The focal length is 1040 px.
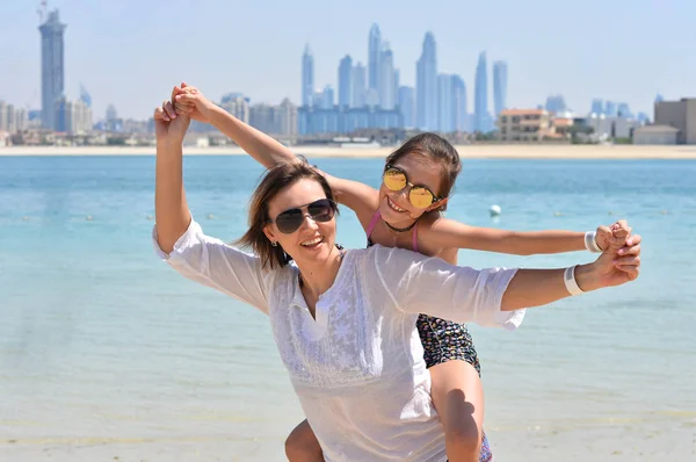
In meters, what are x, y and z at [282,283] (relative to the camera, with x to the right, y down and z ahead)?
(-0.18, 0.14, 2.81)

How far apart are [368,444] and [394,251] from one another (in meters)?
0.51

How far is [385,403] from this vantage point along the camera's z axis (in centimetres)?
267

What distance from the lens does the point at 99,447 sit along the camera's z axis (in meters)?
5.79

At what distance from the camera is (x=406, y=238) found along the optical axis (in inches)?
115

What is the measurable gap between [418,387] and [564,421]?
3773 mm

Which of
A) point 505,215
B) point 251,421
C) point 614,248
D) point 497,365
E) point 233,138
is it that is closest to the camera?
point 614,248

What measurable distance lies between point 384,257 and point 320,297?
0.19 metres

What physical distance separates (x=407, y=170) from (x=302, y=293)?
47 centimetres

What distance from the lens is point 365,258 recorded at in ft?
8.80

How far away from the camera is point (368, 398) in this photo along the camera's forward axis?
266cm

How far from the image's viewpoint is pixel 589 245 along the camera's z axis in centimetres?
246

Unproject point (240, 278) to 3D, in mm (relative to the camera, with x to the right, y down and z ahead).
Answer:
(-300, 131, 2896)

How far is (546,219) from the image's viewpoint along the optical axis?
2636 centimetres

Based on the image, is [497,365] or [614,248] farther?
[497,365]

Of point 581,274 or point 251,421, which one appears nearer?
point 581,274

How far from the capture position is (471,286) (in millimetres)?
2521

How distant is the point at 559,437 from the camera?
19.5 ft

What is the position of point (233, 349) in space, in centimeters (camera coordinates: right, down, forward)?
(-92, 96, 838)

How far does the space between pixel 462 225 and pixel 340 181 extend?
0.49 meters

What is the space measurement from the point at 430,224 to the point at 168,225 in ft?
2.41

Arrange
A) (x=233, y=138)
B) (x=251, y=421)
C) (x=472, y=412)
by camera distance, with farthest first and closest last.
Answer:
(x=251, y=421) > (x=233, y=138) > (x=472, y=412)

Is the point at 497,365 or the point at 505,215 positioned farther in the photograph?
the point at 505,215
